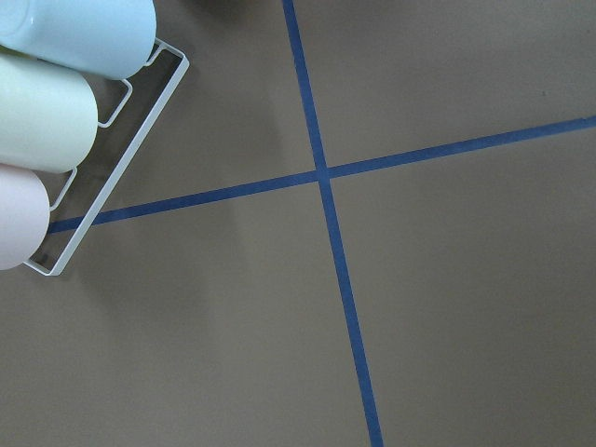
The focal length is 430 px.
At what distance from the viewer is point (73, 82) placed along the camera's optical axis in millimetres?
293

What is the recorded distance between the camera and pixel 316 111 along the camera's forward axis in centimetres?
39.1

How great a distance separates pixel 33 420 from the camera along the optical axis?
0.376 m

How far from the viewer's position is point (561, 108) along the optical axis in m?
0.382

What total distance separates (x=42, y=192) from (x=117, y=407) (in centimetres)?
19.6

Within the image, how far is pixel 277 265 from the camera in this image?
0.380m

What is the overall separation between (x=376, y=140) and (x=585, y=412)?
0.288 m

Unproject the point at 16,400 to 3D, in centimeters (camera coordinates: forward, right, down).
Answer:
(37.8, -24.8, 15.4)

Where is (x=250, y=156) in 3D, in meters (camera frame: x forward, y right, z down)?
(0.390, -0.044, -0.062)

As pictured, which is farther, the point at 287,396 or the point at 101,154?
the point at 101,154

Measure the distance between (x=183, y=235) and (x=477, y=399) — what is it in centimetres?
28.8

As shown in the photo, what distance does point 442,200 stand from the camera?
14.93 inches

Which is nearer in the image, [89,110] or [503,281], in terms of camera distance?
[89,110]

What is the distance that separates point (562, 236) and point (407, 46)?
0.709ft

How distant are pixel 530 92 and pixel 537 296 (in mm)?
180

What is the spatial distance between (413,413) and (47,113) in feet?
1.168

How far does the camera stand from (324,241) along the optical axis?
0.380 meters

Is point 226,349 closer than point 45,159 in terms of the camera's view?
No

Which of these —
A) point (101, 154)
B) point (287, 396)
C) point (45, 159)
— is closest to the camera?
point (45, 159)

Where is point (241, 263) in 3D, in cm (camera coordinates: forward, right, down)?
(38.2, -5.0, 3.3)

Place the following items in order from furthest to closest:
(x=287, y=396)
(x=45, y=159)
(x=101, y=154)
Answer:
(x=101, y=154) → (x=287, y=396) → (x=45, y=159)

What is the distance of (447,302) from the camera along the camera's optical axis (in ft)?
1.217

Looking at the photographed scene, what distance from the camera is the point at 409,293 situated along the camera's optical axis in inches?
14.69
